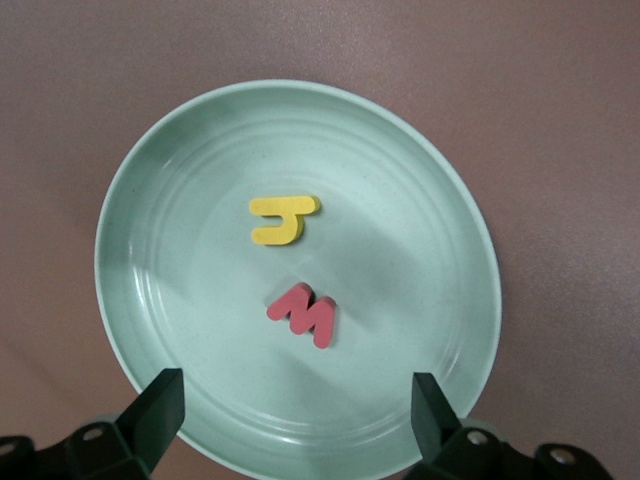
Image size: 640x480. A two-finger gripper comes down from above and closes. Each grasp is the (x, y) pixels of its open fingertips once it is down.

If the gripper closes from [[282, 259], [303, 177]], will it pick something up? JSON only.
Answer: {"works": true}

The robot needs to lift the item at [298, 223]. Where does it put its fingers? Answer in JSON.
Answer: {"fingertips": [[285, 172], [289, 263]]}

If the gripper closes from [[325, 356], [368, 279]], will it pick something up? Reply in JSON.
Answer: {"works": false, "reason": "slips"}

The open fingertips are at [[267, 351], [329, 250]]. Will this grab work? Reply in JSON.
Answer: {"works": true}

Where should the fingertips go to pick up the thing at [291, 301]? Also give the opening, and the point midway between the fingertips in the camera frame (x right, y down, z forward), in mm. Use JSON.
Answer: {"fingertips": [[253, 301], [356, 316]], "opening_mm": 56, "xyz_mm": [-10, 33, 201]}

